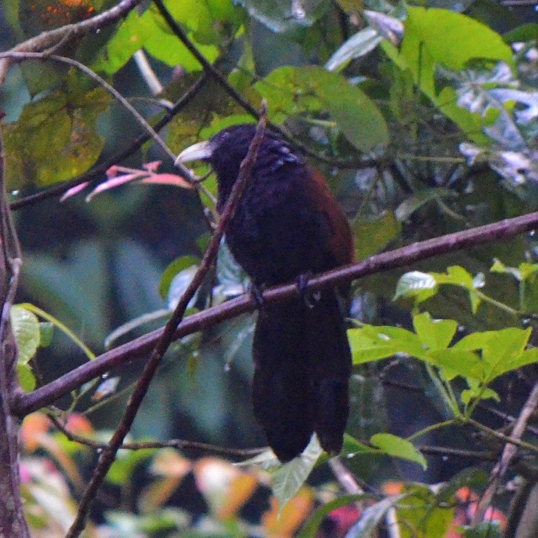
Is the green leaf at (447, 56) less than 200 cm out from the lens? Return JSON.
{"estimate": true}
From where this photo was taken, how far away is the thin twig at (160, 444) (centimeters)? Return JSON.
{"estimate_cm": 115.0}
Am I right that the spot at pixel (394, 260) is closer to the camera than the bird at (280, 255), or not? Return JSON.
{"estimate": true}
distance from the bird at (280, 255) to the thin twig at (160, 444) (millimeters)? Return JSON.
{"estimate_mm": 324}
